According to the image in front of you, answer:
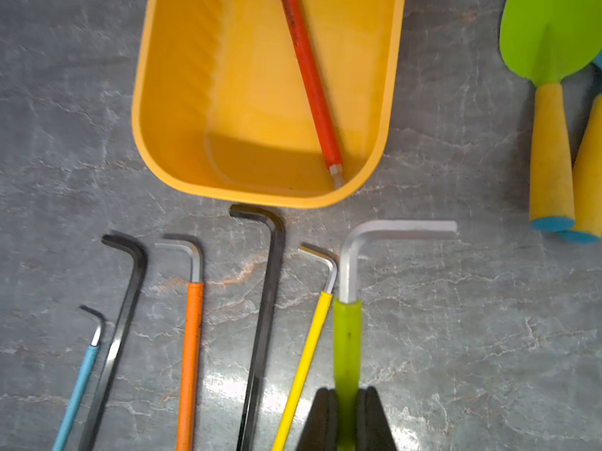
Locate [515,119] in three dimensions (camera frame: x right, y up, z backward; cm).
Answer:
(16.9, 7.8, -22.3)

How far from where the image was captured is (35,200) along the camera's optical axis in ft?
0.985

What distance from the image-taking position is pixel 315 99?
0.794ft

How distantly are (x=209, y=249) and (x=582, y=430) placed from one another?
0.317 meters

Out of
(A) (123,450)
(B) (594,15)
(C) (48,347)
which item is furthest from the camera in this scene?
(C) (48,347)

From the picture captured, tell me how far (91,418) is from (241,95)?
276mm

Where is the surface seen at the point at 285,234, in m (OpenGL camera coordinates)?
(-0.011, -0.008, -0.252)

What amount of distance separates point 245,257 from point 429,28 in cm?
23.1

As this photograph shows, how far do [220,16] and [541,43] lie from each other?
0.850 feet

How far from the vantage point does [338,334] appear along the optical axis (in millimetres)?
84

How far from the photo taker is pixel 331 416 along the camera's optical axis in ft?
0.255

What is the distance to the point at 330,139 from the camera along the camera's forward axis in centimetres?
23.7

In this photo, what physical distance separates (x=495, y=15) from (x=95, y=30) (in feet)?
1.133

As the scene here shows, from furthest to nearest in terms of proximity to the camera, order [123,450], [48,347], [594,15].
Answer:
[48,347] → [123,450] → [594,15]

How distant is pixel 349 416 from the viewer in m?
0.080

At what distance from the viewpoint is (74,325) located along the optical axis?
283mm

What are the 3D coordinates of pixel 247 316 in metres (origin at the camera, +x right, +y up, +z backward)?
(-0.042, -0.070, -0.253)

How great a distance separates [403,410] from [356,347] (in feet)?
0.607

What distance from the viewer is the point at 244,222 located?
0.854 feet

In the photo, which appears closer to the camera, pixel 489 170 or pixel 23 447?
pixel 489 170

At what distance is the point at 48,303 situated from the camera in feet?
0.949

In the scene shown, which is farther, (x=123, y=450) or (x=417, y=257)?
(x=123, y=450)

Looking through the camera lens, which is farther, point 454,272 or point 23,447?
point 23,447
